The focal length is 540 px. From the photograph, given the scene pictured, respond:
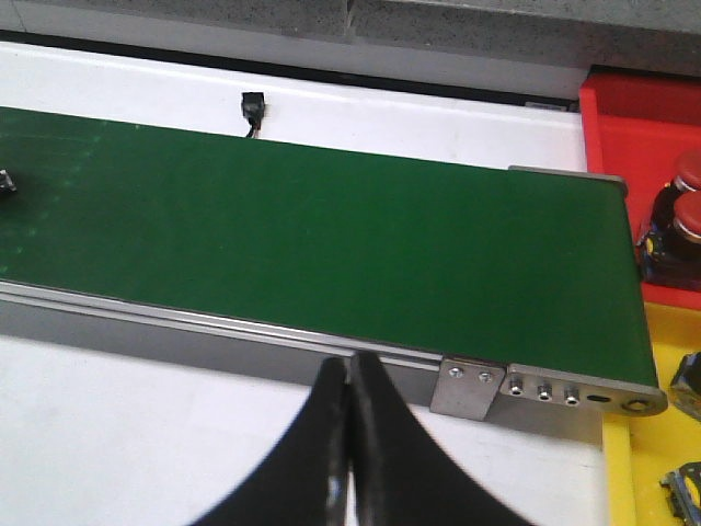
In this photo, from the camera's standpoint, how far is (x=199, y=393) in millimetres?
346

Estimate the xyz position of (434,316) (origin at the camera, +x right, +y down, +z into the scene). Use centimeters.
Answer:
(4.9, 3.7, 30.0)

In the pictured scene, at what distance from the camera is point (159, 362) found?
0.360 m

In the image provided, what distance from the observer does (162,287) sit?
31.2cm

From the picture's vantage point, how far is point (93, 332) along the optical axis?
13.43 inches

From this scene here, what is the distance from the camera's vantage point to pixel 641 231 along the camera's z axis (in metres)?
0.413

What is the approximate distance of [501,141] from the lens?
49.4 centimetres

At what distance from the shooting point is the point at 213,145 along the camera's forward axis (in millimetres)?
387

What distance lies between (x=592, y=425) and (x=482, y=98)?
32.7 centimetres

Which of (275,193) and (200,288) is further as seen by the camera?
(275,193)

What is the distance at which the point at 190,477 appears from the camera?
315mm

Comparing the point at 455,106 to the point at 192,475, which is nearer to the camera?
the point at 192,475

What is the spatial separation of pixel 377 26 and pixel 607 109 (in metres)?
0.227

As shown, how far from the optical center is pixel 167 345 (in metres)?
0.337

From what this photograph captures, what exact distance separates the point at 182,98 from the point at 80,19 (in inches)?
5.78

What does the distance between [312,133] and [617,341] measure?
0.318m

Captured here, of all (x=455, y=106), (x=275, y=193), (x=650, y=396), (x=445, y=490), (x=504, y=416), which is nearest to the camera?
(x=445, y=490)

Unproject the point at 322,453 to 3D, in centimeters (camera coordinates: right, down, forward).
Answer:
(-0.3, 2.8, 7.6)

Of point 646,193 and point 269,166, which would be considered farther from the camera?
point 646,193

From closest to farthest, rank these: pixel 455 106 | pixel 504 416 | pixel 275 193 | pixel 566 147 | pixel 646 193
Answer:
pixel 504 416, pixel 275 193, pixel 646 193, pixel 566 147, pixel 455 106

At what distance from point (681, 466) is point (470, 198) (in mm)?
190

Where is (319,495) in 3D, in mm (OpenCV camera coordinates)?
(-3, 30, 66)

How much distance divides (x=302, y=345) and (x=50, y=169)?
22.1 centimetres
